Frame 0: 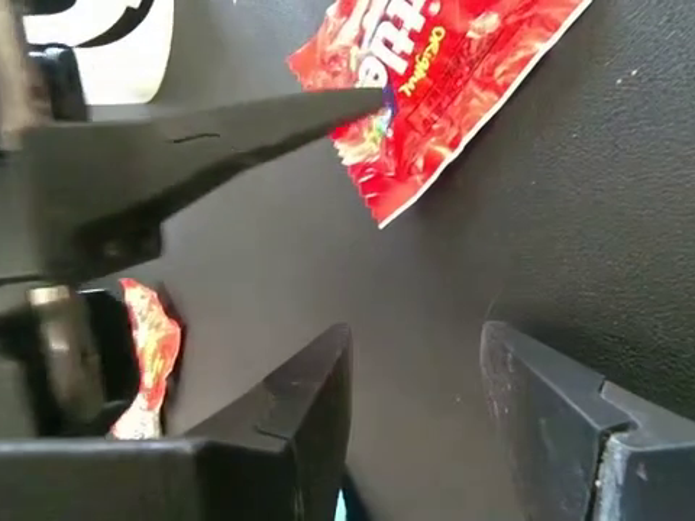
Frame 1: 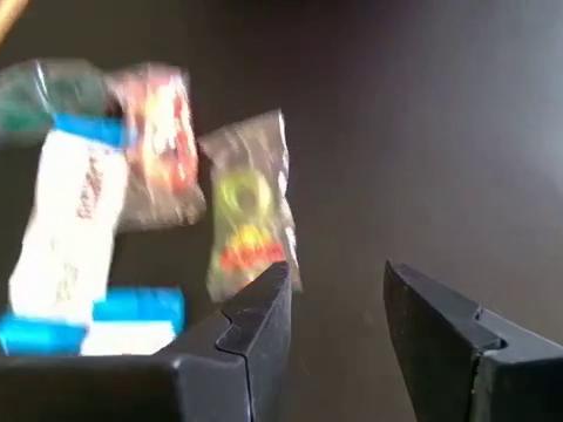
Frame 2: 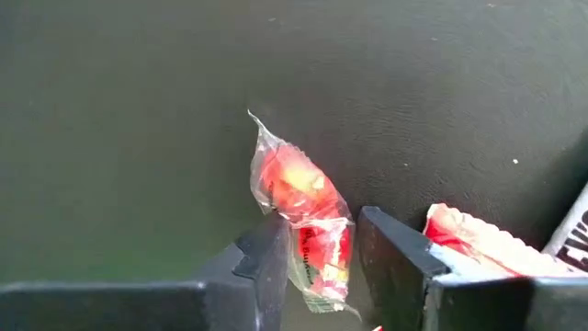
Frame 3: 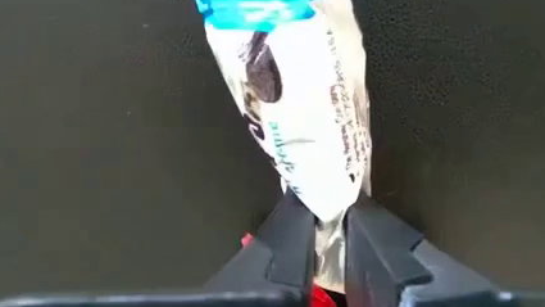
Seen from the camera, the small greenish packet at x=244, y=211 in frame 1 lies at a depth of 16.0 cm.
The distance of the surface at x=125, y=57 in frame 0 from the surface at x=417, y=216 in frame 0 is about 21.2 cm.
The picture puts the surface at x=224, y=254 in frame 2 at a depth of 6.7 cm.
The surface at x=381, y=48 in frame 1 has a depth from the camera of 18.2 cm.
